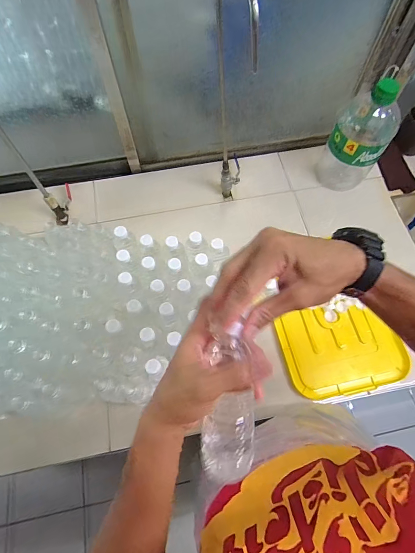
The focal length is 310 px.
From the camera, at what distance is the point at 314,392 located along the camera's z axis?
0.73 metres

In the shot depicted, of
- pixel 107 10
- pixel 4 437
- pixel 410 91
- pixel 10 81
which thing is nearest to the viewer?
pixel 107 10

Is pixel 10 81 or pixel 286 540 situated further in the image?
pixel 10 81

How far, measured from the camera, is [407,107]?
990 mm

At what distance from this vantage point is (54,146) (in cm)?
104.6

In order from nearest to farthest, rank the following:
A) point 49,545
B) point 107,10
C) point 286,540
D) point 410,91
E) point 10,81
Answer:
point 286,540 < point 107,10 < point 410,91 < point 49,545 < point 10,81

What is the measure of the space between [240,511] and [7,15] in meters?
2.60

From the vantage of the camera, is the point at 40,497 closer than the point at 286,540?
No

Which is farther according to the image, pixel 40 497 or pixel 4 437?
pixel 40 497

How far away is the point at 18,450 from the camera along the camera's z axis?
77.7 centimetres

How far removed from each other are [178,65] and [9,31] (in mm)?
1843

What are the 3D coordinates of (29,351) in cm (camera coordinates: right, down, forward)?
(-34.9, 14.7, 61.3)

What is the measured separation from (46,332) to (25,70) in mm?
2256

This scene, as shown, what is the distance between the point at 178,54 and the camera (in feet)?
2.48

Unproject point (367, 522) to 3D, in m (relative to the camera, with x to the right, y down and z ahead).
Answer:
(0.136, 0.209, 0.267)

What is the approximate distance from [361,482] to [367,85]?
3.185 ft

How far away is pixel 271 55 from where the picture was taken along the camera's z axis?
2.574 feet

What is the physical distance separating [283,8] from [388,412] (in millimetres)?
1747

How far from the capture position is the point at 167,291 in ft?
2.32

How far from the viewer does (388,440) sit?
5.229 feet

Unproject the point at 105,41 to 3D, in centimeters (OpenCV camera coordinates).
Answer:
(-21.7, -50.0, 65.9)

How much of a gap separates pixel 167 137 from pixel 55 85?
1847 mm

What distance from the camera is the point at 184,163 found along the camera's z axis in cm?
100.9
